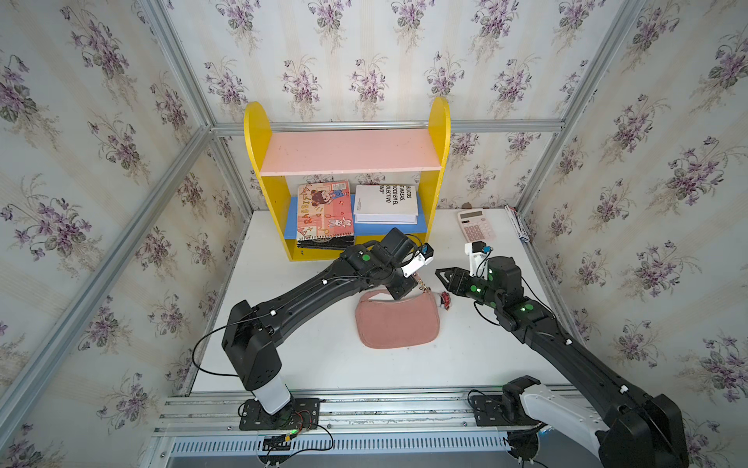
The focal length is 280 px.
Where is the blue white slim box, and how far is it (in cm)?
(517, 220), 120.0 cm
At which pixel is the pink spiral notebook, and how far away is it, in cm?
(325, 211), 102.1 cm
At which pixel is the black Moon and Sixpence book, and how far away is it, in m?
(315, 243), 1.082 m
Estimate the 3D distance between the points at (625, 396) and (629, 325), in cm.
47.1
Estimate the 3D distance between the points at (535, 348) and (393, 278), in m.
0.31
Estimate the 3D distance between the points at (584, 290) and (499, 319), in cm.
52.6
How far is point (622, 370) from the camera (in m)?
0.78
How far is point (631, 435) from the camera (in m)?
0.38
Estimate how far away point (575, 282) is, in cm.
96.2
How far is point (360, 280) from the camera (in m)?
0.52
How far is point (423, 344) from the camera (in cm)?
84.6
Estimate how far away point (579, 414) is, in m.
0.52
